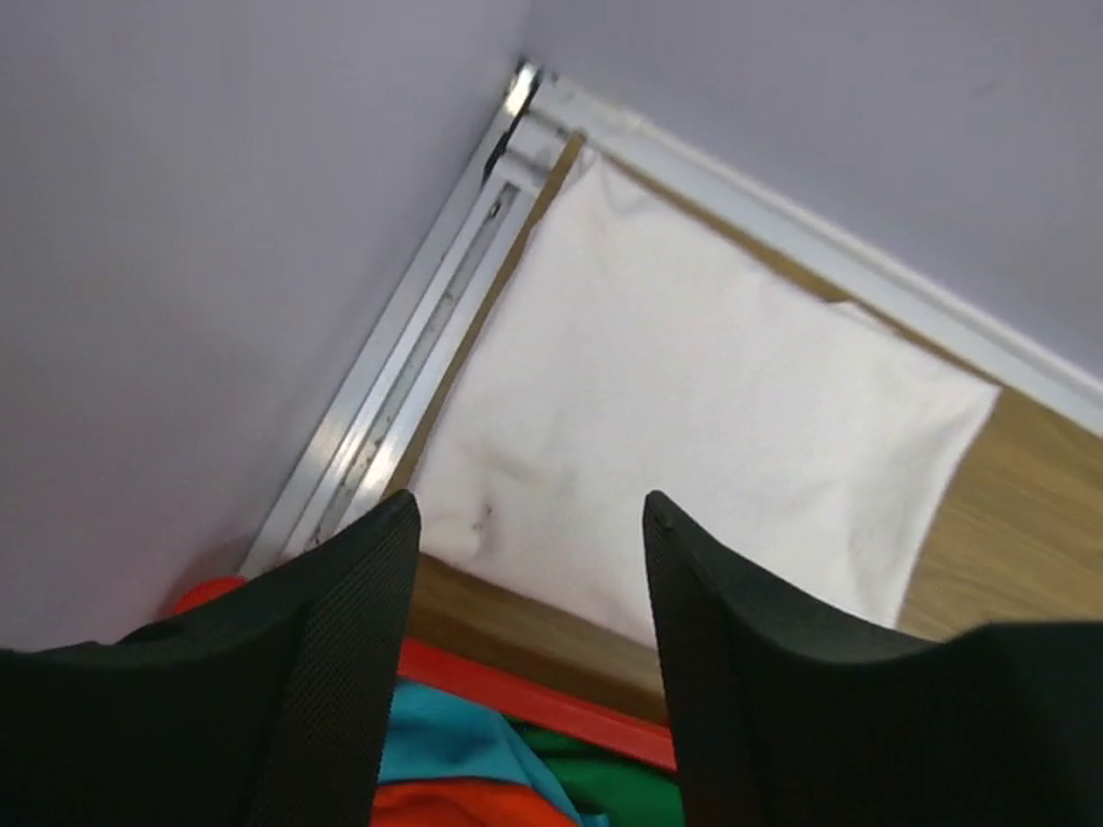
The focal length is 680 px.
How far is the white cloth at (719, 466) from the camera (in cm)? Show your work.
True size ≈ 26.0 cm
Edges: (481, 338), (910, 570)
Size in the image = √((910 - 481)² + (570 - 338)²) = 488 px
Distance = focal length × true size / size in the image = 680 × 26.0 / 488 = 36.2 cm
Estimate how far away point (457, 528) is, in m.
0.332
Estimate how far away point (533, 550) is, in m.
0.332
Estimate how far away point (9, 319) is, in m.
0.120
